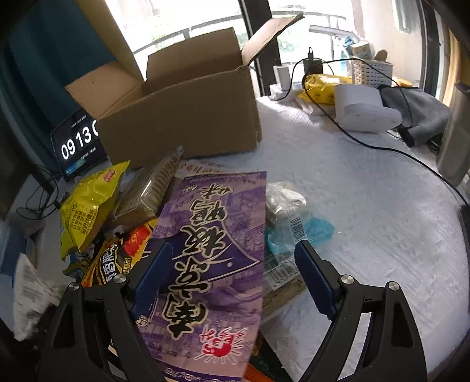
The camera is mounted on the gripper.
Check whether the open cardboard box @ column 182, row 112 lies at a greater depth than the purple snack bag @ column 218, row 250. Yes
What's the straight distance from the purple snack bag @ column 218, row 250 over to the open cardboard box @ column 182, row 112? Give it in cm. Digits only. 19.3
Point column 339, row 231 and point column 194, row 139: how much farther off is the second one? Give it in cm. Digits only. 9.0
